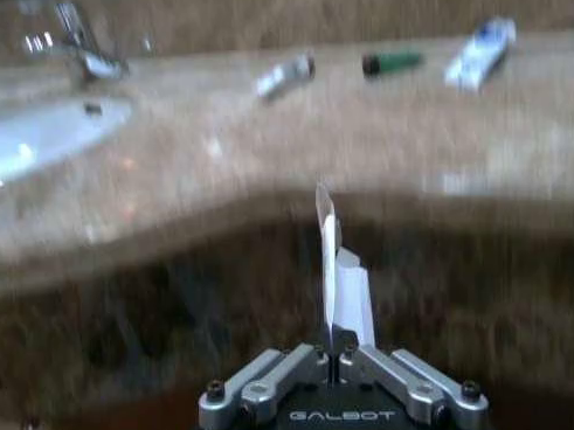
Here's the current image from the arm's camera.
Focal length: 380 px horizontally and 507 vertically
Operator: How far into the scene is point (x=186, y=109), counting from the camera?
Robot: Point (x=186, y=109) sits about 615 mm away.
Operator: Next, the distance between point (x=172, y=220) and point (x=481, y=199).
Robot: About 269 mm.
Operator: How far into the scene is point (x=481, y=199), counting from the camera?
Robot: I'd estimate 300 mm.
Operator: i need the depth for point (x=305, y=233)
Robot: Maybe 376 mm.
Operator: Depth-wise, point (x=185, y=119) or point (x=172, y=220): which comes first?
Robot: Point (x=172, y=220) is in front.
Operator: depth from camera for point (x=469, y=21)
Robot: 614 mm, roughly.
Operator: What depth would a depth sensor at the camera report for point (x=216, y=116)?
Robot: Point (x=216, y=116) sits about 565 mm away.
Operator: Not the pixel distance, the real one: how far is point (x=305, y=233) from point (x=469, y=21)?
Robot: Around 451 mm.
